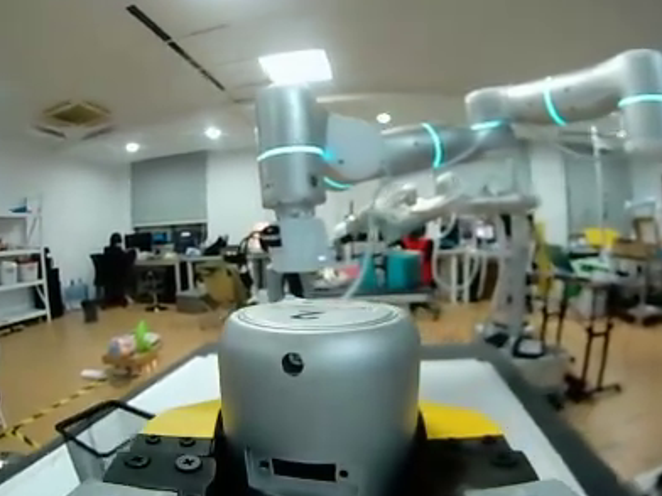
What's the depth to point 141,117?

Looks like 12.6 ft.

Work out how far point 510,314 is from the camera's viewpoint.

The depth is 6.8 ft.

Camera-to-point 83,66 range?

Close to 7.6 ft.

